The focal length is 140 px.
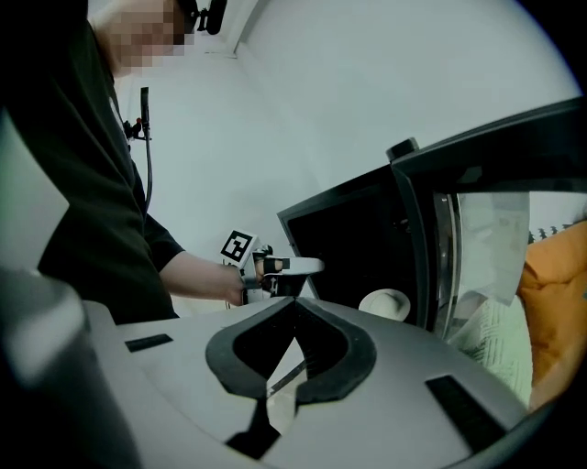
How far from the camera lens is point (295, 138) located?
82.1 centimetres

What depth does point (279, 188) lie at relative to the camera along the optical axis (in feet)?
2.633

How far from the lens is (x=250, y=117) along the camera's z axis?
2.498 feet

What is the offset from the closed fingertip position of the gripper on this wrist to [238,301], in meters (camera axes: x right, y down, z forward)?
(-0.098, 0.076, 0.122)

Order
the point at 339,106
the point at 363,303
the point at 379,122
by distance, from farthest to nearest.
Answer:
1. the point at 339,106
2. the point at 379,122
3. the point at 363,303

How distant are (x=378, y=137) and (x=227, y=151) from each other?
76.7 centimetres

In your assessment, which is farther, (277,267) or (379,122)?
(379,122)

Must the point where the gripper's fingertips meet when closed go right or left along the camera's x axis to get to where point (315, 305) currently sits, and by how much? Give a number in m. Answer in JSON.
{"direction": "right", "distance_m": 0.021}

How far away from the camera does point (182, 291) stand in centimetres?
22.2

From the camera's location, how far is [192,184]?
561mm

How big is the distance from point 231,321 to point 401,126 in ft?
2.476

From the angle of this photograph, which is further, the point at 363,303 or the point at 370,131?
the point at 370,131

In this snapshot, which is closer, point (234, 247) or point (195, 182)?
point (234, 247)

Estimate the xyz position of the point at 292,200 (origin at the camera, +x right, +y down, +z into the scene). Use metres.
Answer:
(-0.018, -0.195, 0.835)

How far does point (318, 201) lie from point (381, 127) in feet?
1.791

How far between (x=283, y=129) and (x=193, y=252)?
94.3cm

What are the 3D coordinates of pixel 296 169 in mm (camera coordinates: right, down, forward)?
(10, -416, 867)

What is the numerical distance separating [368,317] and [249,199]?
2.392 feet

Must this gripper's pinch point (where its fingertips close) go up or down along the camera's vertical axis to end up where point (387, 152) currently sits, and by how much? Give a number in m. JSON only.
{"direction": "up", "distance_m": 0.141}

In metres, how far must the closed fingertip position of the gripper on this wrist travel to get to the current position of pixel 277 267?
0.132

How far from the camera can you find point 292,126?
0.800 meters

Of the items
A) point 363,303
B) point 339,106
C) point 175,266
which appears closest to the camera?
point 175,266

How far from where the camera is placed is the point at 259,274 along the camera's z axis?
0.230 m

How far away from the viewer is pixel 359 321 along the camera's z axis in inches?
2.53

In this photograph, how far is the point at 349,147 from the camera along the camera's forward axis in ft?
1.999

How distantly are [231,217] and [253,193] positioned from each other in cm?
17.7

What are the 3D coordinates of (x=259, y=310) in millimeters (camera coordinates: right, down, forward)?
(-23, 50, 81)
